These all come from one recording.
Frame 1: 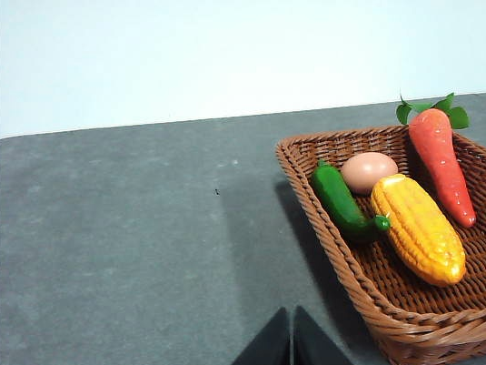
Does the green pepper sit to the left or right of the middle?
right

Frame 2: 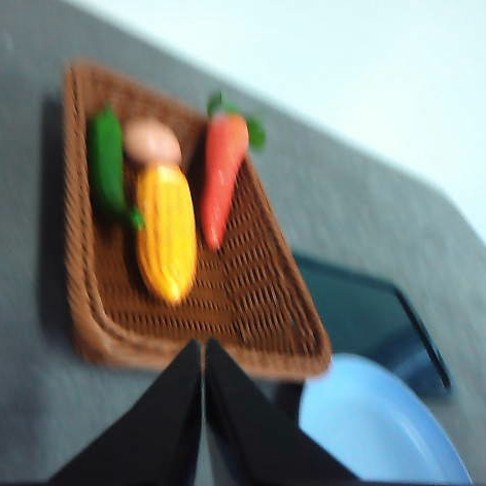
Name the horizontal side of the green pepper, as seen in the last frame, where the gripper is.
right

